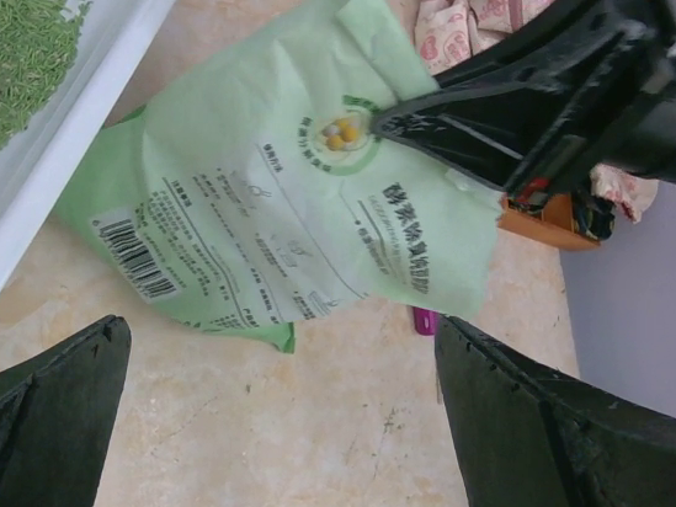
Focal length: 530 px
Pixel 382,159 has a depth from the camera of 305 mm.
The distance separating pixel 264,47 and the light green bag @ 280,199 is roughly 80 mm.
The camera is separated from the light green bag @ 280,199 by 298 mm.
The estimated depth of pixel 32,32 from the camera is 373 mm.
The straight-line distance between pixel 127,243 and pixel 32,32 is 186 mm.
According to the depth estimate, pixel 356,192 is 306 mm from the camera.
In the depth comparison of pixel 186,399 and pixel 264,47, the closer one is pixel 264,47.
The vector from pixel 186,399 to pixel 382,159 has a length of 246 mm.
